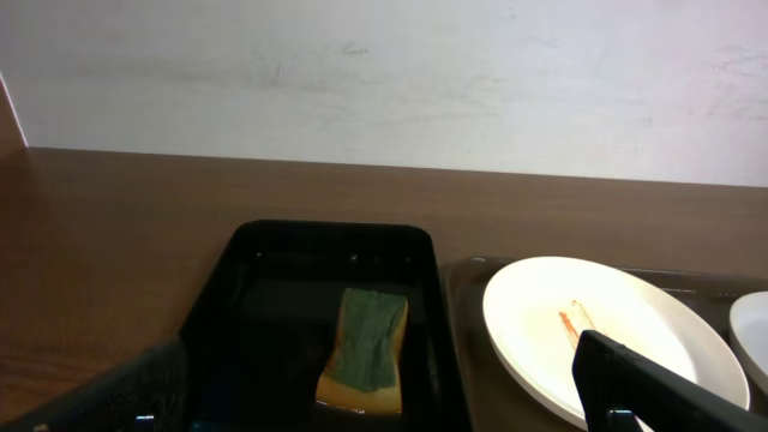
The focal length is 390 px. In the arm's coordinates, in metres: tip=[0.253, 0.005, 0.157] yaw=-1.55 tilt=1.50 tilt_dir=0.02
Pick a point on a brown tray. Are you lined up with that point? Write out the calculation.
Brown tray: pixel (505, 409)
Going straight down, the gripper lands: below the image
Gap right in the image ≈ 0.096 m
Gap up in the image ≈ 0.103 m
Image right, in the arm's axes = (cos(yaw), sin(yaw)) = (cos(-1.55), sin(-1.55)) = (0.021, -1.000)
Image up, in the arm's axes = (-sin(yaw), cos(yaw)) = (1.000, 0.021)
Move = gap right × image right + gap up × image up = 0.096 × (0.021, -1.000) + 0.103 × (1.000, 0.021) = (0.105, -0.094) m
Target = tip + move = (0.253, 0.005) + (0.105, -0.094) = (0.358, -0.089) m
Length of the move = √(0.105² + (-0.094)²) = 0.141 m
Lined up (within 0.02 m)? 0.141 ≥ 0.02, so no
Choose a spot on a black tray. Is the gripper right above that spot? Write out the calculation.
Black tray: pixel (233, 383)
Going straight down, the gripper lands: below the image
Gap right in the image ≈ -0.097 m
Gap up in the image ≈ 0.113 m
Image right, in the arm's axes = (cos(yaw), sin(yaw)) = (cos(-1.55), sin(-1.55)) = (0.021, -1.000)
Image up, in the arm's axes = (-sin(yaw), cos(yaw)) = (1.000, 0.021)
Move = gap right × image right + gap up × image up = -0.097 × (0.021, -1.000) + 0.113 × (1.000, 0.021) = (0.111, 0.099) m
Target = tip + move = (0.253, 0.005) + (0.111, 0.099) = (0.364, 0.104) m
Length of the move = √(0.111² + 0.099²) = 0.149 m
Lined up (within 0.02 m)? 0.149 ≥ 0.02, so no
